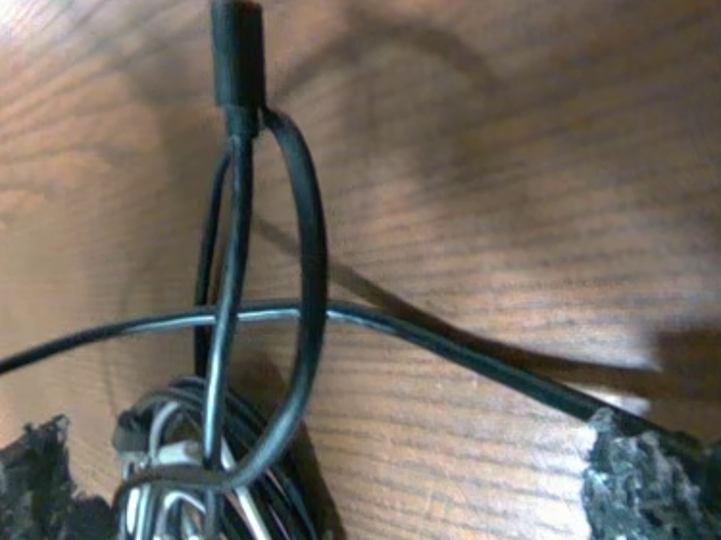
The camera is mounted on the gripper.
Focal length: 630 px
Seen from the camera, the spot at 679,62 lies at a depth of 3.7 in.
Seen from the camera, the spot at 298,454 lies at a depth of 6.9 in.
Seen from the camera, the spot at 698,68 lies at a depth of 3.6 in.
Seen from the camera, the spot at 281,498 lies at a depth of 6.6 in.
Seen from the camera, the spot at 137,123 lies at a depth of 8.8 in.
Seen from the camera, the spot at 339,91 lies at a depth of 5.8 in.
